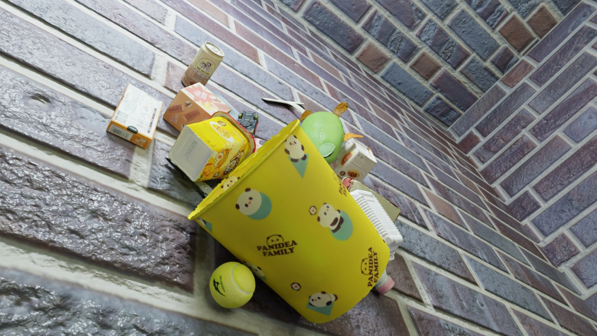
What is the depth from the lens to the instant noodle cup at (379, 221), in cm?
94.2
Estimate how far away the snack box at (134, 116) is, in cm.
80.9
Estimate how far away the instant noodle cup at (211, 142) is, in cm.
79.4
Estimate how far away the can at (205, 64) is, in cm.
105.0
